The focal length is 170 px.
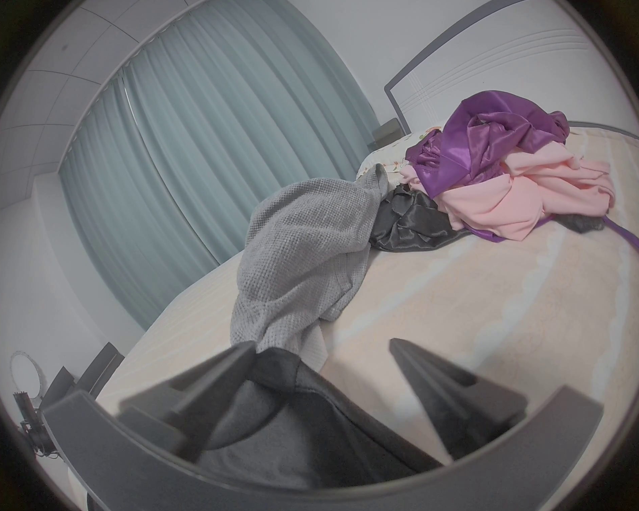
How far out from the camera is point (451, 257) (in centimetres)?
14.1

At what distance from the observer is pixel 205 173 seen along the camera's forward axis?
3.610 feet

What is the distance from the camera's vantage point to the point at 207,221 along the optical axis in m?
1.223

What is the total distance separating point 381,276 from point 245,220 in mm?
1293

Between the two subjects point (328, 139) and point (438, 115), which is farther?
point (328, 139)

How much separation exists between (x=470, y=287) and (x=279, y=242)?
0.158 metres

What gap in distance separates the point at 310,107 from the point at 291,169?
1.639ft

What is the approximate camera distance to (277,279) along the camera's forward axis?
0.436 feet

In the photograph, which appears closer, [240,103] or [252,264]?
[252,264]

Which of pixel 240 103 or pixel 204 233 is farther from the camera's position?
pixel 204 233

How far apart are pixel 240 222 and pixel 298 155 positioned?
0.670 meters

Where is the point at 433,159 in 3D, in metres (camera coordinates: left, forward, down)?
(-0.130, 0.161, -0.109)

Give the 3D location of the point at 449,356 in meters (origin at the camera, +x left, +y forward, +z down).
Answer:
(-0.077, 0.079, 0.059)

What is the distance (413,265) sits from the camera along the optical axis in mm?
164

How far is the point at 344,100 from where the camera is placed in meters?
1.069

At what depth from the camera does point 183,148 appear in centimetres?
99.3

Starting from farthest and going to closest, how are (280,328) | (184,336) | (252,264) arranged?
(184,336)
(252,264)
(280,328)

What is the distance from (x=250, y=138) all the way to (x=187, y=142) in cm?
51.1

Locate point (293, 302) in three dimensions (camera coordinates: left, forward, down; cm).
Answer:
(2.0, 13.2, 3.6)

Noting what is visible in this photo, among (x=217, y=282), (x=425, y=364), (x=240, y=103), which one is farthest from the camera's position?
(x=240, y=103)

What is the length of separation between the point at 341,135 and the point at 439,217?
133.1 centimetres

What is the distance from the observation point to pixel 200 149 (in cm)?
102.9

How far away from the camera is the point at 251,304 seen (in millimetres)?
117
